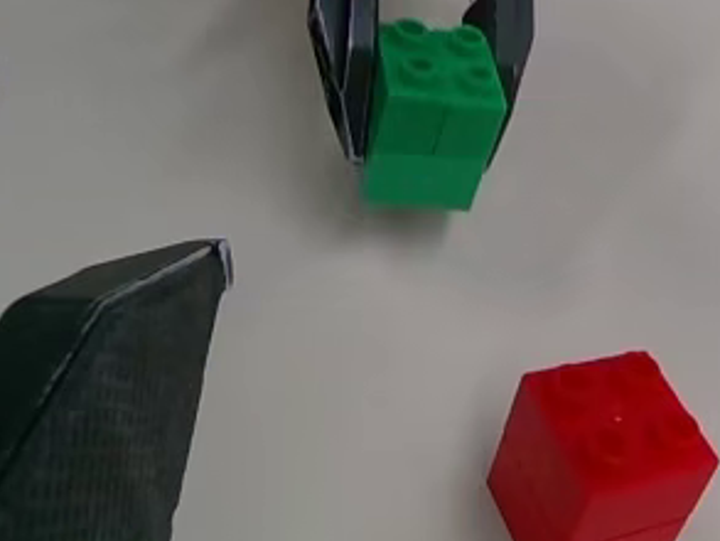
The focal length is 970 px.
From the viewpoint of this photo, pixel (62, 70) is 11.9 inches away.
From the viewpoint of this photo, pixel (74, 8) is 12.9 inches away.
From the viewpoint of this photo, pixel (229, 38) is 12.7 inches away.
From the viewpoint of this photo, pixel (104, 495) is 2.9 inches away.
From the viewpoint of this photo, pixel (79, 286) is 3.2 inches away.
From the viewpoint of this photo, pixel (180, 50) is 12.4 inches away.
